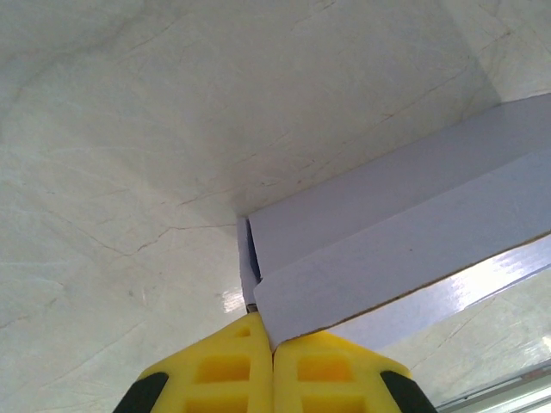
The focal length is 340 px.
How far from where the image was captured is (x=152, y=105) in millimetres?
207

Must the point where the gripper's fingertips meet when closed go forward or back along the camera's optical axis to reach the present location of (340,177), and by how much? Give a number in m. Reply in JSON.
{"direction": "forward", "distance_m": 0.132}

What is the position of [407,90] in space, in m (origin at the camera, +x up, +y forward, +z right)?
(0.078, 0.225, 0.092)

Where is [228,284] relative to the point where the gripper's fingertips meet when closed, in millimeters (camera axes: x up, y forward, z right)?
(-20, 148, -31)

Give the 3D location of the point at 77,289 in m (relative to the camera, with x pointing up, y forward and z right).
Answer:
(-0.056, 0.227, -0.131)

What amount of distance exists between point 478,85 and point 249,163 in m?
0.17

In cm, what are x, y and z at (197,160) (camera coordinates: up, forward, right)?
(3.0, 21.8, -4.7)

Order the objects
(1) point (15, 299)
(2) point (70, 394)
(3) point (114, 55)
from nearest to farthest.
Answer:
(3) point (114, 55) → (1) point (15, 299) → (2) point (70, 394)

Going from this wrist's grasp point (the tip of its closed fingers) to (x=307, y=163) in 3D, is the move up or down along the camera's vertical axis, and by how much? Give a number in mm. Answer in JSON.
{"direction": "up", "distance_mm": 65}

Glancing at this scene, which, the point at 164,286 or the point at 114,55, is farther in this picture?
the point at 164,286

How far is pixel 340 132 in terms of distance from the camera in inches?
8.90

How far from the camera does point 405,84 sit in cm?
22.4

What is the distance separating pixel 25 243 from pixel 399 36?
0.28m

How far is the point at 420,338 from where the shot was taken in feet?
0.90

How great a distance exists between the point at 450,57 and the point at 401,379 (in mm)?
231

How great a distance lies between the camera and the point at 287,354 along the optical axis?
7.0 cm

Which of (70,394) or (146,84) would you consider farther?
(70,394)

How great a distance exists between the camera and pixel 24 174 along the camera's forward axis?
0.676 ft

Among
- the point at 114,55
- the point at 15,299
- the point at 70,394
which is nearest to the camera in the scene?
the point at 114,55

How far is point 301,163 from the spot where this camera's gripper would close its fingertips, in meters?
0.15

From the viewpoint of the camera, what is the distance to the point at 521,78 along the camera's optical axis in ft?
0.77

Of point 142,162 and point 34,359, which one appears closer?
point 142,162

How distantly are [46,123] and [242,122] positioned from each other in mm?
118

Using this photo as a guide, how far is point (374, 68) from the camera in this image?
0.22 metres

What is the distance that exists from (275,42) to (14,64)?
0.15 metres

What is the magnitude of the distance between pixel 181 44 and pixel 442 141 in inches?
6.55

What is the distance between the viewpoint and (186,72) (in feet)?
0.67
